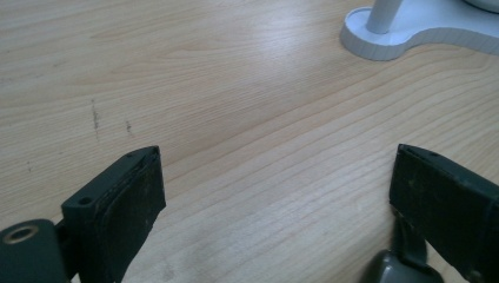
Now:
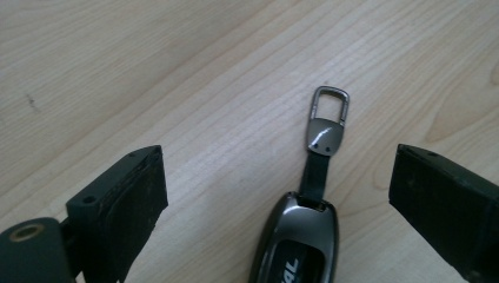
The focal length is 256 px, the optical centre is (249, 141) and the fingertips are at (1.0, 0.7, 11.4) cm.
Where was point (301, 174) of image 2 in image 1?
[390, 236]
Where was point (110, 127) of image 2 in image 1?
[196, 160]
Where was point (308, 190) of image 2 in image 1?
[409, 253]
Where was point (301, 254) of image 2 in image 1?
out of view
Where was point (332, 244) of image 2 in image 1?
out of view
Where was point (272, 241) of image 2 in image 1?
out of view
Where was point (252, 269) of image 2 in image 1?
out of view
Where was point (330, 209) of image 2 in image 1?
[435, 273]
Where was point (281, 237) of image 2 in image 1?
out of view
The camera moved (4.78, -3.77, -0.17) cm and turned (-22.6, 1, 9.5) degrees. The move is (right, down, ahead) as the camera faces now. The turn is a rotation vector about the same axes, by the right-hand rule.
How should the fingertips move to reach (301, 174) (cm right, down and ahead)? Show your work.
In image 1: (390, 236)
Lens distortion: small
Corrected for the turn = (390, 236) rotated by (22.6, -1, -9.5) degrees = (383, 109)
Parallax in x = 383 − 301 = 82 px
Pixels from centre = 383 − 249 = 134 px
Depth = (focal length × move right − pixels from centre × move ahead) ÷ parallax = (256 × 4.78 − 134 × (-0.17)) ÷ 82 = (1223.68 − (-22.78)) ÷ 82 = 1246.46 ÷ 82 = 15.2 cm
Right of the camera = (x − centre x) × depth ÷ focal length = (301 − 249) × 15.2 ÷ 256 = 3.1 cm
Down from the camera = (y − centre y) × depth ÷ focal length = (174 − 141) × 15.2 ÷ 256 = 2.0 cm
From the fingertips = (right, down, depth) − fingertips = (3.1, 2.0, 15.2) − (1.0, 0.7, 11.4) = (2.1, 1.3, 3.8) cm
Between the fingers? no
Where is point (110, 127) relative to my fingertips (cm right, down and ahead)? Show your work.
In image 1: (196, 160)
Lens distortion: small
Corrected for the turn = (196, 160) rotated by (22.6, -1, -9.5) degrees = (184, 66)
Parallax in x = 184 − 110 = 74 px
Pixels from centre = 184 − 249 = -65 px
Depth = (focal length × move right − pixels from centre × move ahead) ÷ parallax = (256 × 4.78 − (-65) × (-0.17)) ÷ 74 = (1223.68 − 11.05) ÷ 74 = 1212.63 ÷ 74 = 16.4 cm
Right of the camera = (x − centre x) × depth ÷ focal length = (110 − 249) × 16.4 ÷ 256 = -8.9 cm
Down from the camera = (y − centre y) × depth ÷ focal length = (127 − 141) × 16.4 ÷ 256 = -0.9 cm
From the fingertips = (right, down, depth) − fingertips = (-8.9, -0.9, 16.4) − (1.0, 0.7, 11.4) = (-9.9, -1.6, 5.0) cm
Between the fingers? no
